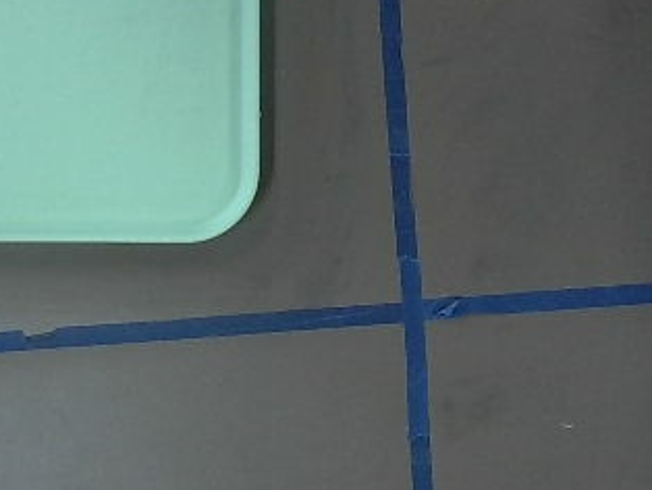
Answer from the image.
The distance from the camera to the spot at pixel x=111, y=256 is 0.47 meters.
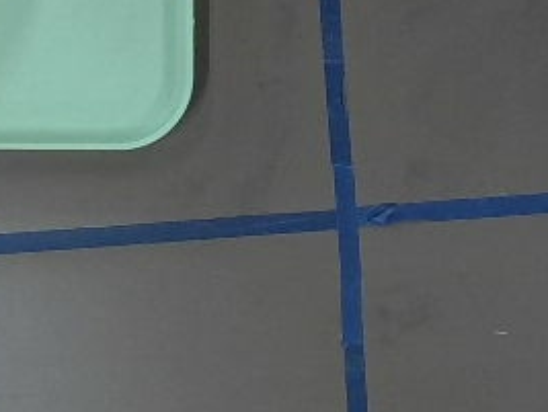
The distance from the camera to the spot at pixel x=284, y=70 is 0.47 meters.
